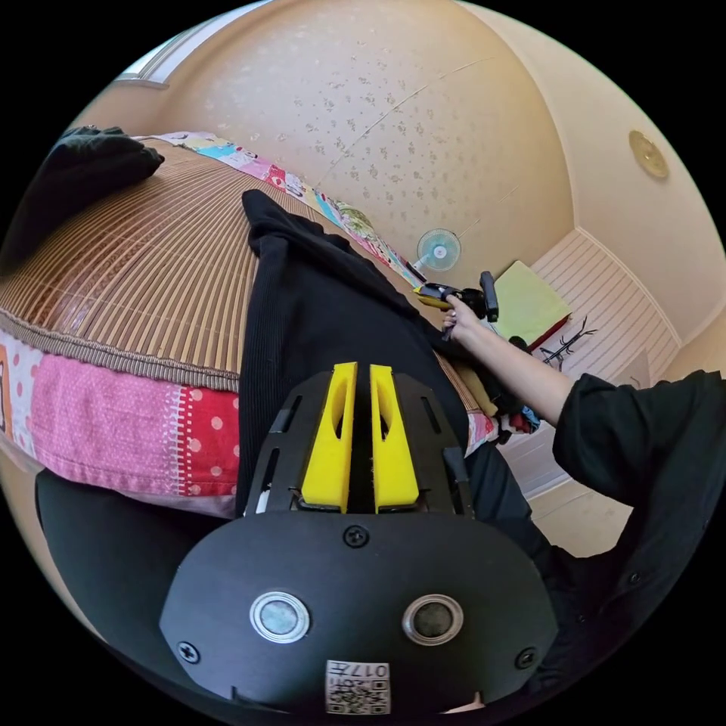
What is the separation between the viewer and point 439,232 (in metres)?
1.541

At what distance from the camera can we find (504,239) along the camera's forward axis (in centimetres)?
187.6

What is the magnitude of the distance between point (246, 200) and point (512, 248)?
2867 millimetres

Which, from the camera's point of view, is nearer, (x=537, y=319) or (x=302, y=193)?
(x=302, y=193)

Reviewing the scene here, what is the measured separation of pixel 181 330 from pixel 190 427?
0.083 metres

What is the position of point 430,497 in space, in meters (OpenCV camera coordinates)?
(0.021, 0.041, 0.060)

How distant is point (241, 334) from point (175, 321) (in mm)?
64

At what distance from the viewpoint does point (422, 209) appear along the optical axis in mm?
1536

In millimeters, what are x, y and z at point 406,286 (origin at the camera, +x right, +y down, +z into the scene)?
(219, -445, 1070)

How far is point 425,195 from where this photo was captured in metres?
1.431

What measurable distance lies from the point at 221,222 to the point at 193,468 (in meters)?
0.382

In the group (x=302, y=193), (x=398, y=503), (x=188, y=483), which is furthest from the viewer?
(x=302, y=193)

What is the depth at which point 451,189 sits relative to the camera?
4.559 ft

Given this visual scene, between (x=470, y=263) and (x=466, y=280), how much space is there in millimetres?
236

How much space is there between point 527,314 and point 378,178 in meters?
2.128

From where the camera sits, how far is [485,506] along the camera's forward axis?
1.282ft

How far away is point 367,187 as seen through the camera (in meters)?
1.314

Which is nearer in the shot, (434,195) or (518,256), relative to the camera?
(434,195)

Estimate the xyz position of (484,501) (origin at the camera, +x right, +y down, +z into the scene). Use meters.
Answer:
(0.281, 0.309, 0.401)

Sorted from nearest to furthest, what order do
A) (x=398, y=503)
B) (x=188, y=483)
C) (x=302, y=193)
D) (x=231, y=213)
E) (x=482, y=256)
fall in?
(x=398, y=503)
(x=188, y=483)
(x=231, y=213)
(x=302, y=193)
(x=482, y=256)

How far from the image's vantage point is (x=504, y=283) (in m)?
2.244

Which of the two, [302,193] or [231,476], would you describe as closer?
[231,476]

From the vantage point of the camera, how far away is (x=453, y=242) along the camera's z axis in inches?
60.57
